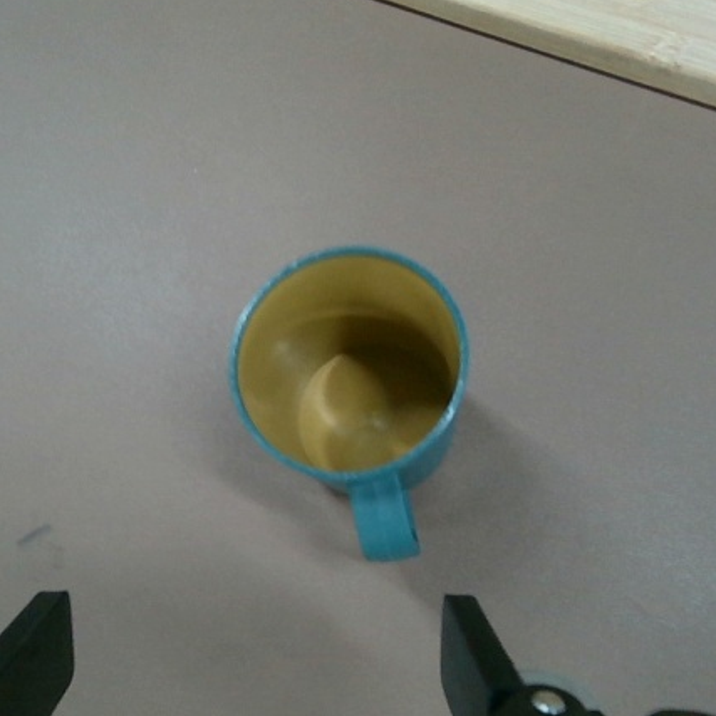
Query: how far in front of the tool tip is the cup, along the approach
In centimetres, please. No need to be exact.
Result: 16 centimeters.
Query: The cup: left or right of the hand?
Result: Right.
